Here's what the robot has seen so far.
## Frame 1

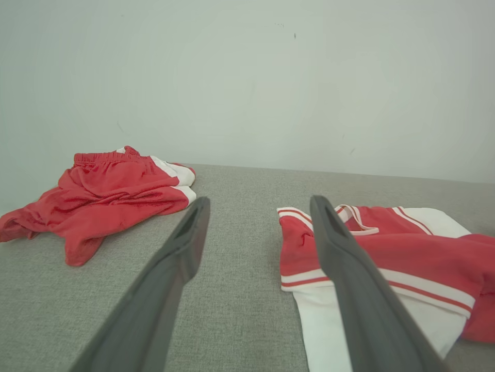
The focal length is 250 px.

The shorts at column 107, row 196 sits 304 millimetres from the camera.
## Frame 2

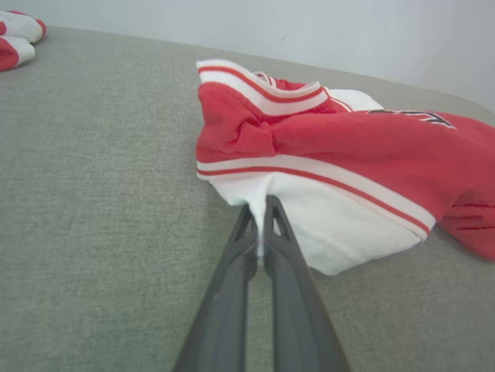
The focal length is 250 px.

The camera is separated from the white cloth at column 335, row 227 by 141 millimetres.
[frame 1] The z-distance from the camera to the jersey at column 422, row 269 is 193 millimetres.
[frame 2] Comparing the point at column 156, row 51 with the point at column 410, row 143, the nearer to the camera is the point at column 410, row 143.
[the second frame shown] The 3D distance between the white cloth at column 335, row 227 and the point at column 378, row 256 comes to 37 millimetres.
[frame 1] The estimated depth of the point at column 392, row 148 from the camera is 623 millimetres.
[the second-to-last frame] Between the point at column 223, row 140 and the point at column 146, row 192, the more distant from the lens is the point at column 223, row 140.
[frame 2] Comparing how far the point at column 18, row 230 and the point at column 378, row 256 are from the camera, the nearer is the point at column 18, row 230.
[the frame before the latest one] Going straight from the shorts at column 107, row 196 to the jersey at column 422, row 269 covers 336 millimetres.
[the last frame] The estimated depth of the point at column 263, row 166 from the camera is 146 millimetres.
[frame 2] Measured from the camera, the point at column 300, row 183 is 144 millimetres away.
